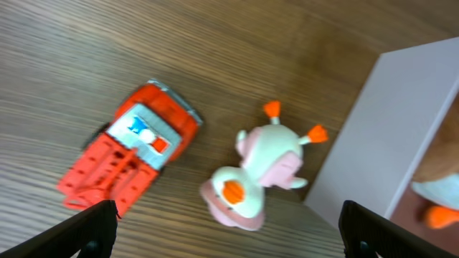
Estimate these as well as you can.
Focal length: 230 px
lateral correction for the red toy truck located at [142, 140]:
Left
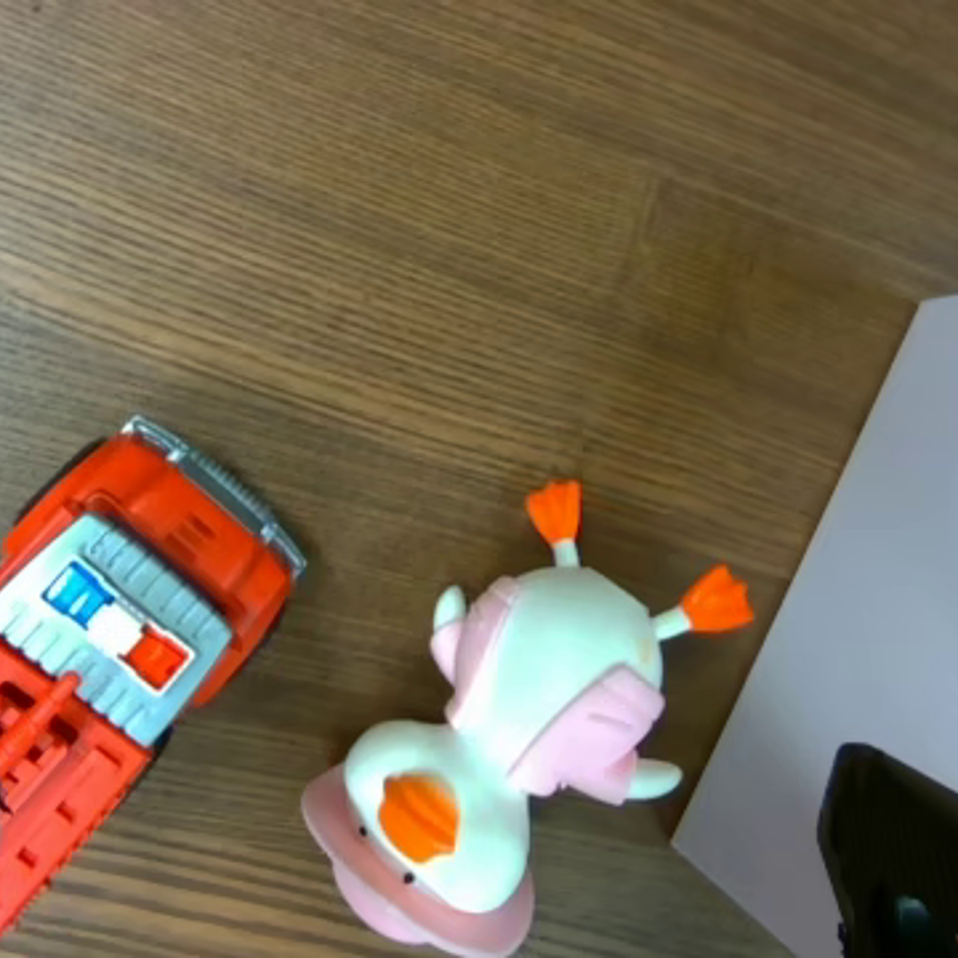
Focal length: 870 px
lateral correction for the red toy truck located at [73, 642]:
Left
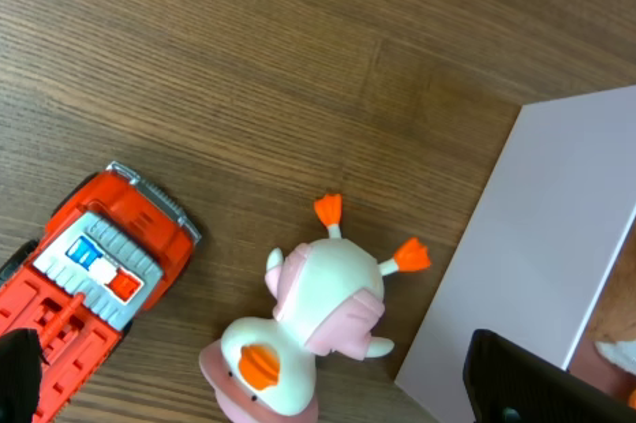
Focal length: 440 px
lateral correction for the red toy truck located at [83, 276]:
Left
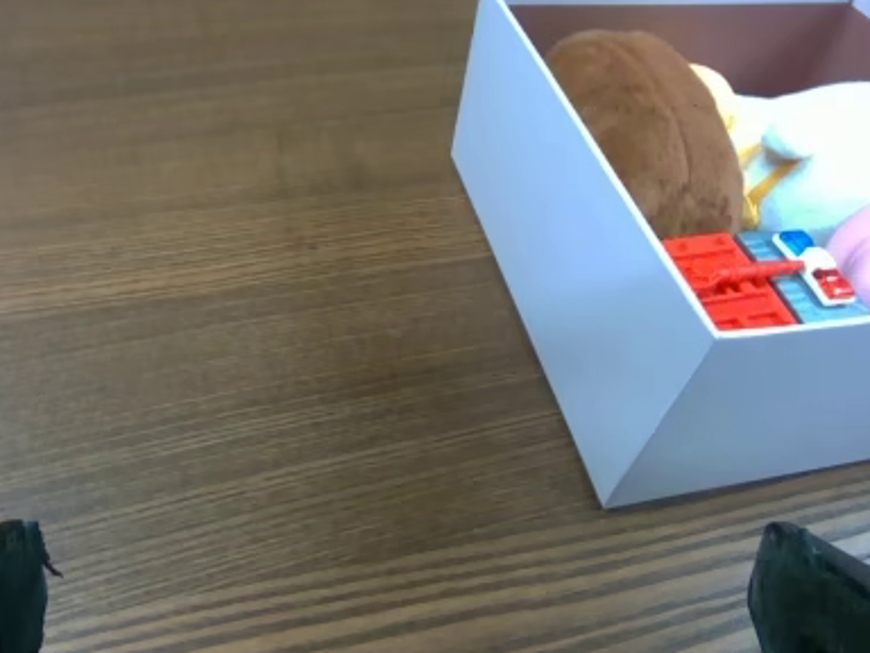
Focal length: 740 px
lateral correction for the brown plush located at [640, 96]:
Right
